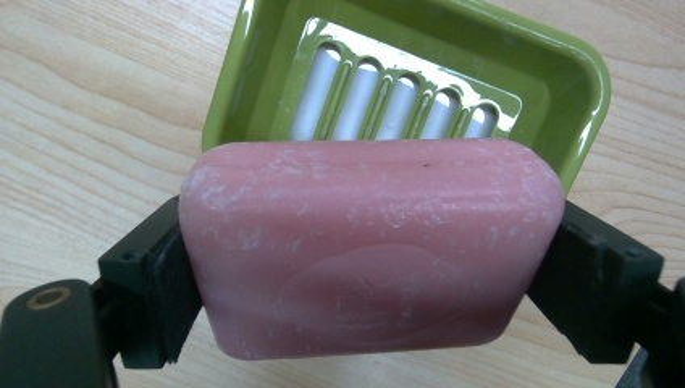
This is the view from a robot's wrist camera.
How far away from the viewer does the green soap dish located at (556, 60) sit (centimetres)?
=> Roughly 12.0 cm
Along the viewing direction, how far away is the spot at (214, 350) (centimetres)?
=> Roughly 17.6 cm
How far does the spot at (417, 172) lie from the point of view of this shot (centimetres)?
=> Roughly 6.4 cm
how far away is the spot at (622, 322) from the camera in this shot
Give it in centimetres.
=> Roughly 6.4 cm
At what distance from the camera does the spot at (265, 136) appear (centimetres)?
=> Roughly 14.7 cm
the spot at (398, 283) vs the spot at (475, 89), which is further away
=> The spot at (475, 89)
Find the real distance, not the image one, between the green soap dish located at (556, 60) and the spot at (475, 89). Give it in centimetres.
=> Roughly 2.9 cm
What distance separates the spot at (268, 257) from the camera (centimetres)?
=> Roughly 6.5 cm
